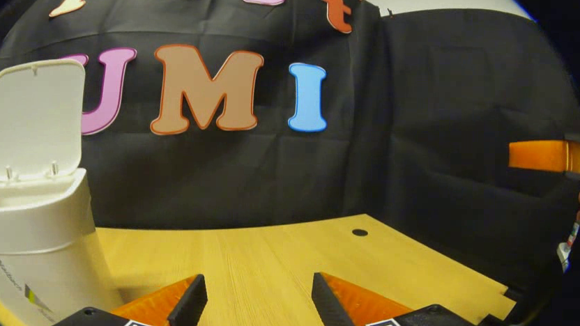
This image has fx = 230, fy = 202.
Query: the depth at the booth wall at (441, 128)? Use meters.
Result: About 0.687 m.
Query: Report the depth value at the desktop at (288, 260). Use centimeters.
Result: Its depth is about 47.2 cm.
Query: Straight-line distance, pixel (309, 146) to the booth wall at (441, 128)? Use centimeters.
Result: Straight line: 52.7 cm.
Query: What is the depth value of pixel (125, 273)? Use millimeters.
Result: It's 307 mm away.
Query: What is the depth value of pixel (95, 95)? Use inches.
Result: 16.9 in from the camera.
